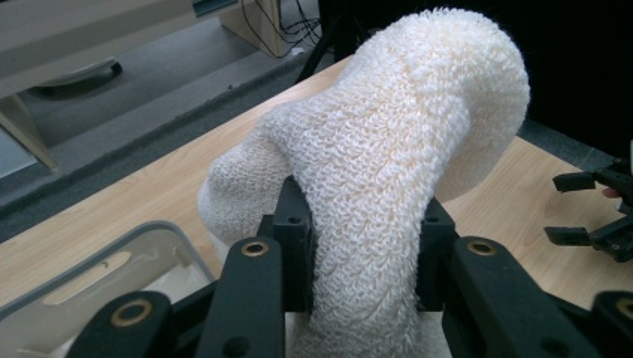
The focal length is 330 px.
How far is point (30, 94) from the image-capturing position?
5.358 ft

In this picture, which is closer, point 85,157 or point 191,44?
point 85,157

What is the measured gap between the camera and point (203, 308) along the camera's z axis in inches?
2.78

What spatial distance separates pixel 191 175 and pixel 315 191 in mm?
448

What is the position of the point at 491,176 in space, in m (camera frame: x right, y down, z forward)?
(0.259, -0.004, 0.478)

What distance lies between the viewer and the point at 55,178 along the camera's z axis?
4.192 feet

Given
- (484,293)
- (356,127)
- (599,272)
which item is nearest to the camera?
(484,293)

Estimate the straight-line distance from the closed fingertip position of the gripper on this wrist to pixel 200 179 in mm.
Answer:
417

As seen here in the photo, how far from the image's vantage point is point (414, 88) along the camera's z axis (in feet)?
0.292

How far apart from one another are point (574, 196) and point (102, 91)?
1.925 metres

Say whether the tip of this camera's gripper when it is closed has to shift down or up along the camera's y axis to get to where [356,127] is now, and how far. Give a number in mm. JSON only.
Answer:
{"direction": "up", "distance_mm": 22}

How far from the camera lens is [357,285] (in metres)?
0.078

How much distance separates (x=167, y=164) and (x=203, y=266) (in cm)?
25.9

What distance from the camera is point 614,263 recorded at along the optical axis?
1.276 ft

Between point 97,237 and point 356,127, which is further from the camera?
point 97,237

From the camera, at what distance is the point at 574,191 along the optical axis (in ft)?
1.495

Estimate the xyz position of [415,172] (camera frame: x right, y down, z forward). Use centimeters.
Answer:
(2.6, -0.2, 8.4)

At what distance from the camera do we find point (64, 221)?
44.8 cm

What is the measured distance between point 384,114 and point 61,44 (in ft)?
4.740

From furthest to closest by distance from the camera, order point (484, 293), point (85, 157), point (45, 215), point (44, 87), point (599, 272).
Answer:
point (44, 87) → point (85, 157) → point (45, 215) → point (599, 272) → point (484, 293)

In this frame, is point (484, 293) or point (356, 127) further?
point (356, 127)

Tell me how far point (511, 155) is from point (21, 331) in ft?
2.102

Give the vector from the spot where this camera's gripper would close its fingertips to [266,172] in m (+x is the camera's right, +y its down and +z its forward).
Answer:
(-0.028, -0.010, 0.005)

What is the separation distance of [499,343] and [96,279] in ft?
1.295

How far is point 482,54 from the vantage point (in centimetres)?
9.2

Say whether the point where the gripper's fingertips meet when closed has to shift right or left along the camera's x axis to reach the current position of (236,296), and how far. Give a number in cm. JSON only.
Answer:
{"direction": "left", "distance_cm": 2.4}

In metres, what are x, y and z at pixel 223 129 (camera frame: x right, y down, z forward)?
(-0.160, -0.086, 0.555)
